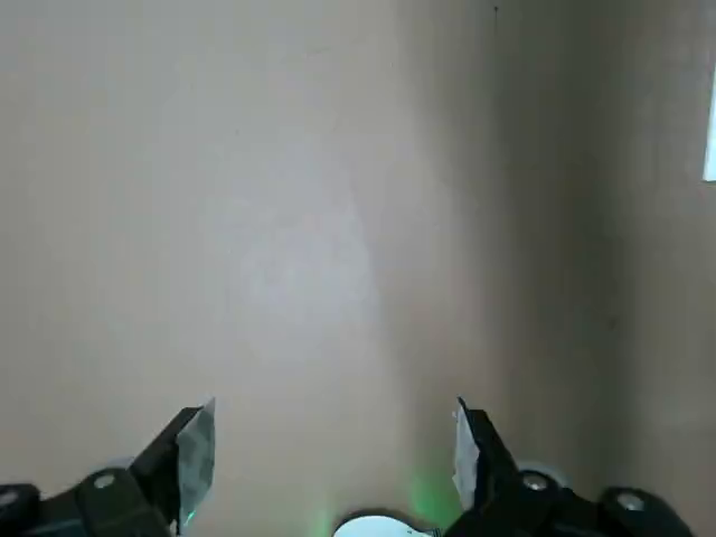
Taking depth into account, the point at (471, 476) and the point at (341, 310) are 44 centimeters apart.
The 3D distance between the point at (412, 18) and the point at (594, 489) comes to 68 centimeters.
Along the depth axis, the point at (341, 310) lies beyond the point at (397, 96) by 9 centimeters.
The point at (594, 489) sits 64 centimeters from the camera.
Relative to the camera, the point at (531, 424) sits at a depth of 61 centimeters.
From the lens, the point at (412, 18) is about 44 centimeters away.
